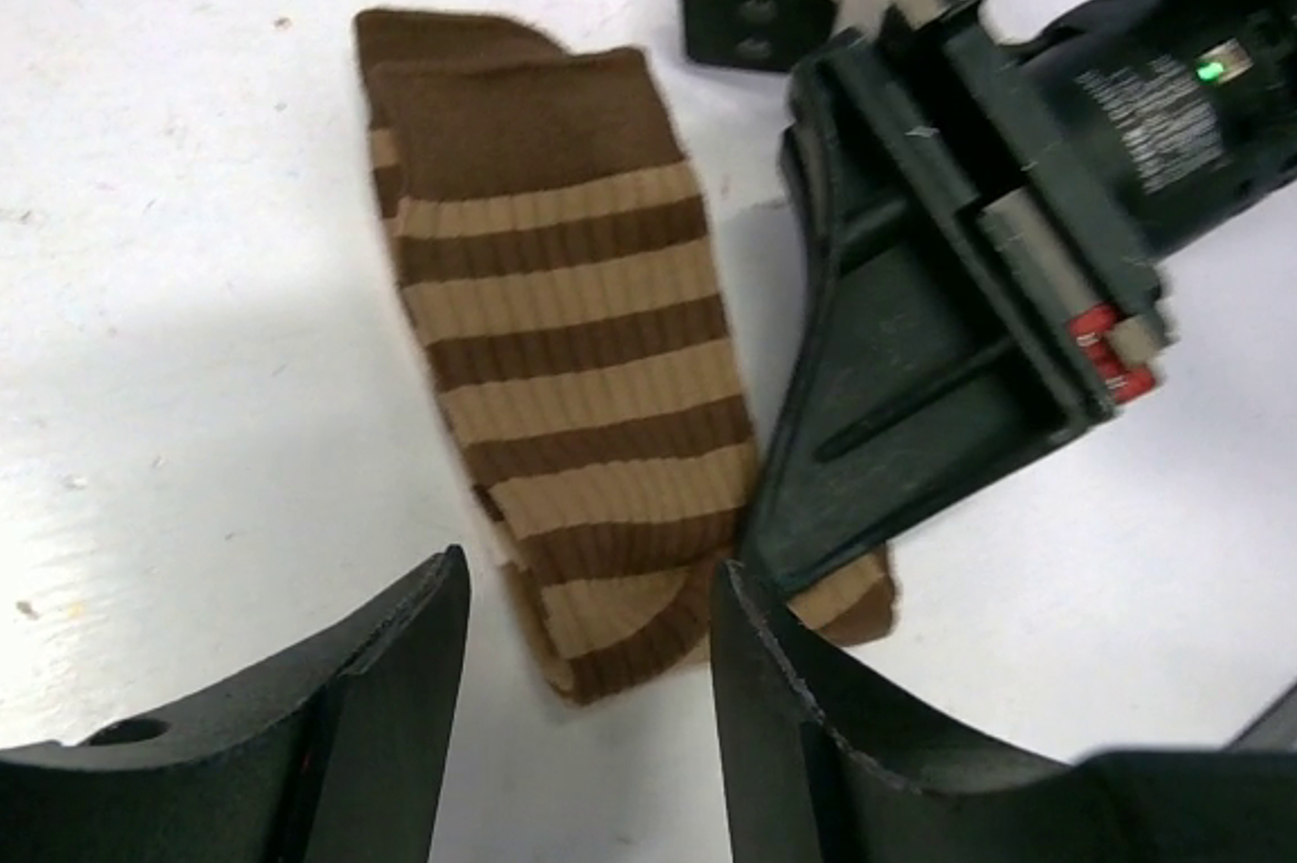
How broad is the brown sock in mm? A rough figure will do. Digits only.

71

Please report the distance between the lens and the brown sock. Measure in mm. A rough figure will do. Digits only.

200

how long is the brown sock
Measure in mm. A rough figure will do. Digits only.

161

